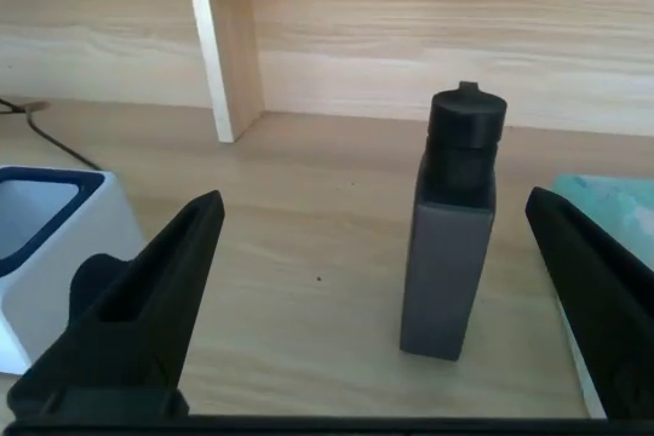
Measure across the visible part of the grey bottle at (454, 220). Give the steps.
True size ~ 3.3 cm
Opposite edges: (413, 215), (492, 225)
Apparent size = sqrt((492 - 413)**2 + (225 - 215)**2) = 80 px
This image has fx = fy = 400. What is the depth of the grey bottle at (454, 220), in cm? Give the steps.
Depth = focal length * true size / apparent size = 400 * 3.3 / 80 = 16.5 cm
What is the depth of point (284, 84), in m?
0.493
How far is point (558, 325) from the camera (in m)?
0.237
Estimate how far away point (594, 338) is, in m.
0.089
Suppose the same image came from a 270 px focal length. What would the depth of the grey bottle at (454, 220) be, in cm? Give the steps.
Depth = focal length * true size / apparent size = 270 * 3.3 / 80 = 11.1 cm
